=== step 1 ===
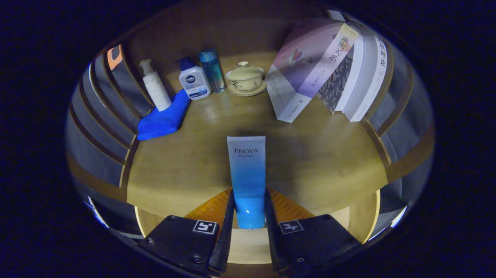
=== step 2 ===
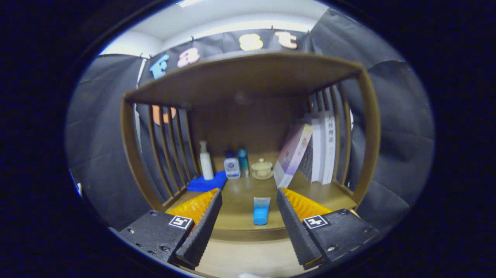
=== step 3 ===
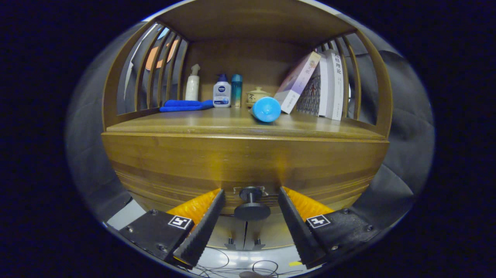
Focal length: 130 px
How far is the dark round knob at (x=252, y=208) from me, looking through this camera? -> 0.101 metres.
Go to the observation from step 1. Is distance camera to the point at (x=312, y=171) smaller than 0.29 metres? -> Yes.
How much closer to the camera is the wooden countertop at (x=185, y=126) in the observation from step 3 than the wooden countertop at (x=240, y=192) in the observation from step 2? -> 0.270 metres.
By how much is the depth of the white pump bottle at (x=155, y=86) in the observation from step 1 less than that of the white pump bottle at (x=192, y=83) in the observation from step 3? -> 0.144 metres.
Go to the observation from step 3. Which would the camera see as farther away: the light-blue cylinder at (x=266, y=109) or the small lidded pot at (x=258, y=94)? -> The small lidded pot.
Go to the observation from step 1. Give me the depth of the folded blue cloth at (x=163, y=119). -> 0.219 metres.
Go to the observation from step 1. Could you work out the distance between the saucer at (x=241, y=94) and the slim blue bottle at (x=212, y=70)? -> 0.100 metres.
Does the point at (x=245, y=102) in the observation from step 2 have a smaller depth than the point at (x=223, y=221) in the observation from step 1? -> No.
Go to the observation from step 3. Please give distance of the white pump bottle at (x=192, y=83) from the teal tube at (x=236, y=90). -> 0.160 metres.
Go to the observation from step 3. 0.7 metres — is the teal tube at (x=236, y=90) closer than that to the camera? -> Yes.
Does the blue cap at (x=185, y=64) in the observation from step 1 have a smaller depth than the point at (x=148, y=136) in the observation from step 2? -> Yes.
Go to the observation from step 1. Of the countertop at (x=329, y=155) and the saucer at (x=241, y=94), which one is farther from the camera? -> The saucer.
